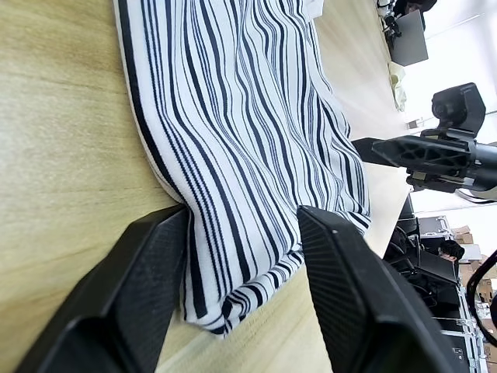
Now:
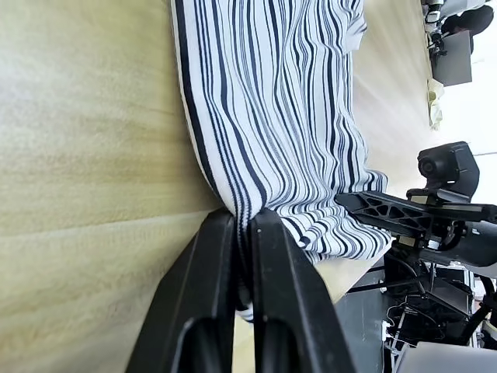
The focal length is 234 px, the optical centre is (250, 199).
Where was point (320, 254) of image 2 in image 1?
hidden
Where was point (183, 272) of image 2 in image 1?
on the gripper
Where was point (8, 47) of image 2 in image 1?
out of view
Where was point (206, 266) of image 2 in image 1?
on the gripper
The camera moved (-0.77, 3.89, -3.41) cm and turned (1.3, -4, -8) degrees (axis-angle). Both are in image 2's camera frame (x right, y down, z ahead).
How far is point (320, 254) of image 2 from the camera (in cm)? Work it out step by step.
Match in image 1: hidden, so can't triangulate
Depth by eye ≈ 15.1 cm
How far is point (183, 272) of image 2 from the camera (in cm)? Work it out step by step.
Match in image 1: it moves with the camera, so can't triangulate
Depth by eye ≈ 6.2 cm
